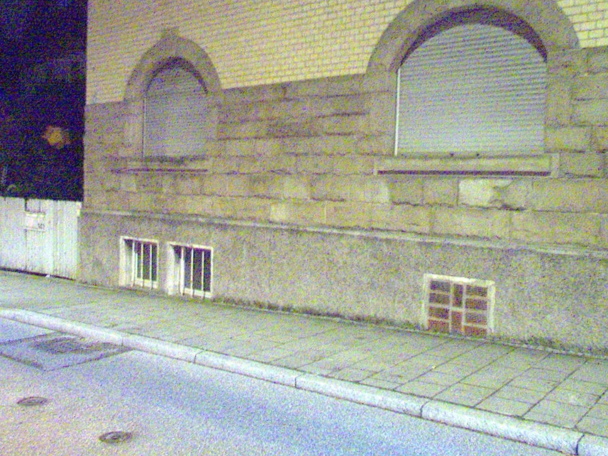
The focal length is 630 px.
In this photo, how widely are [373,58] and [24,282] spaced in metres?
7.60

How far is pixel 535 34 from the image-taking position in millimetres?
6264

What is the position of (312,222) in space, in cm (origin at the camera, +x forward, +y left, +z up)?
(769, -10, 6)

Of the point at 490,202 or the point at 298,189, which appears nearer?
the point at 490,202

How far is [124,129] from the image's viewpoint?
10.0 m

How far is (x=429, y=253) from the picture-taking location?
6.69 m

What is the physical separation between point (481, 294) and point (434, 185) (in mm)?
1187

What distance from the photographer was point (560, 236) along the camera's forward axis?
5.99 metres

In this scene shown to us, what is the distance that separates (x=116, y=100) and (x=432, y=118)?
556 centimetres

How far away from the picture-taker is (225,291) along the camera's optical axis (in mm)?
8583

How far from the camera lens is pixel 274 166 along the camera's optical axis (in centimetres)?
803

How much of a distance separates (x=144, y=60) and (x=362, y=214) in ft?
15.2

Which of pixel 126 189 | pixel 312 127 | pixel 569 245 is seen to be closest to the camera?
pixel 569 245

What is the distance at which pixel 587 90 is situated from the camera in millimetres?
5732

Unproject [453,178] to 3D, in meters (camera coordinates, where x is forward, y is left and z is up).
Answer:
(6.57, -1.53, 0.50)

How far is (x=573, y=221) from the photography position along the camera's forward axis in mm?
5848

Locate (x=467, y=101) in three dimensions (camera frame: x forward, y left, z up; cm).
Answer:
(666, -171, 129)

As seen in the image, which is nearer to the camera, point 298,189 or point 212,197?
point 298,189

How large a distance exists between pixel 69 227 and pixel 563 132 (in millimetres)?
8529

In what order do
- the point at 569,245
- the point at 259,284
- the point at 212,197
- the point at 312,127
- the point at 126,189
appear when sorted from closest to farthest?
the point at 569,245 → the point at 312,127 → the point at 259,284 → the point at 212,197 → the point at 126,189

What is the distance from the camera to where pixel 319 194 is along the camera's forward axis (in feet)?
24.9

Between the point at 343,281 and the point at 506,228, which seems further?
the point at 343,281

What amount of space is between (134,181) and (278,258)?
3196 mm
